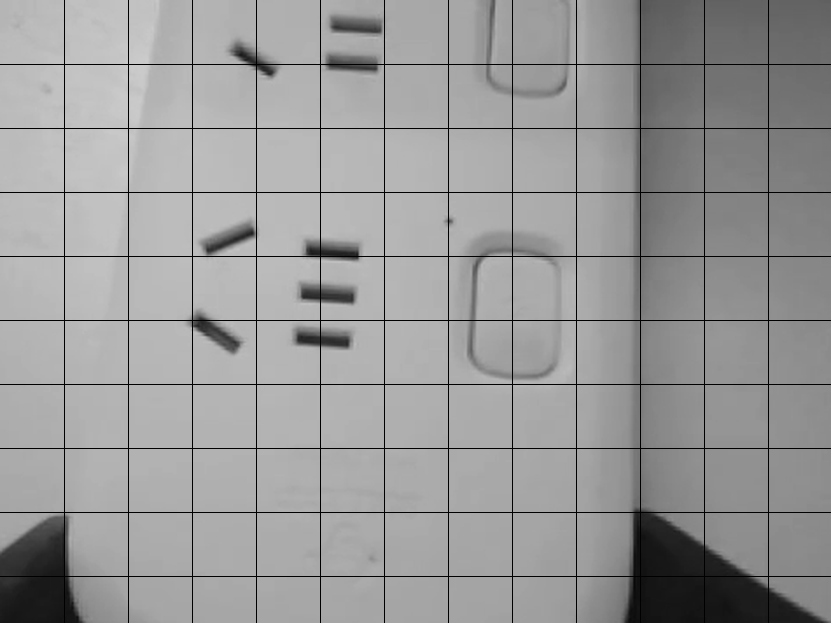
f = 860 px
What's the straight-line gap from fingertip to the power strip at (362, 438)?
~26 millimetres
